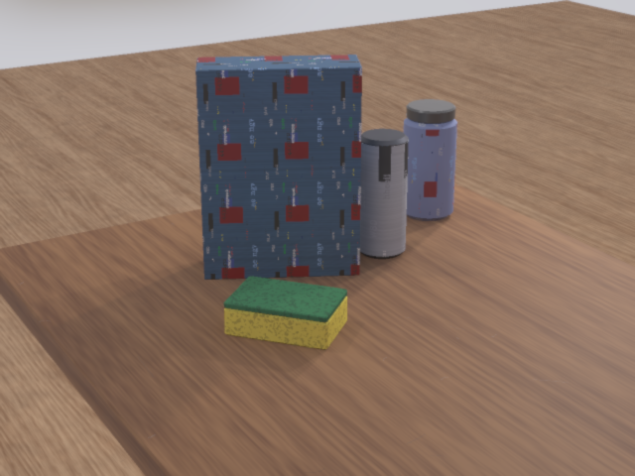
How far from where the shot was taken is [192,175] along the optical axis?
4.048 metres

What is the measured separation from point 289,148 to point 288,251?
0.112 meters

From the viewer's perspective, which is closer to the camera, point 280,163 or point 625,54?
point 280,163

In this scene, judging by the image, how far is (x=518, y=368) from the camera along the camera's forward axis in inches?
39.57

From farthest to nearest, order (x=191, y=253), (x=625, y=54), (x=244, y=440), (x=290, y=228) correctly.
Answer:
(x=625, y=54)
(x=191, y=253)
(x=290, y=228)
(x=244, y=440)

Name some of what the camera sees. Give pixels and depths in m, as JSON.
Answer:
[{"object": "jar", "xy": [431, 159], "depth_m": 1.306}, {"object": "box", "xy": [280, 165], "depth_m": 1.143}]

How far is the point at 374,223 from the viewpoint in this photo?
3.992 ft

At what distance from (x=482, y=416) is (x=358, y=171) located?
12.64 inches

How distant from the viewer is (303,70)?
1.109 metres

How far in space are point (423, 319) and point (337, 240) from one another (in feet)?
0.452

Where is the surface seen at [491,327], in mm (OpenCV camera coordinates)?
(165, 85, 1080)

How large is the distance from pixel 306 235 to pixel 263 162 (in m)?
0.091

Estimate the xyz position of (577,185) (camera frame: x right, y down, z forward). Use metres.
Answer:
(0.900, -0.180, 3.932)

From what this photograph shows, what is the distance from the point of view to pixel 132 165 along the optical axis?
4154 mm

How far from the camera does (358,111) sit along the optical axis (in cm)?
112.8

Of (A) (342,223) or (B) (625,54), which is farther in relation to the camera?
(B) (625,54)

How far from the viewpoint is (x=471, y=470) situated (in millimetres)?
856

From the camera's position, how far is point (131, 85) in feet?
17.187
